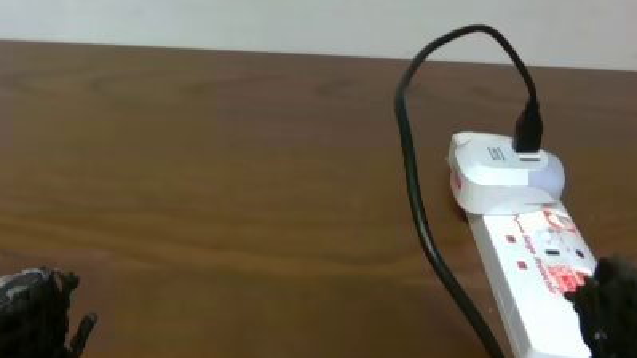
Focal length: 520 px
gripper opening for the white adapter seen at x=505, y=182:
7.0 cm
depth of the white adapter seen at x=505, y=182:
33.1 cm
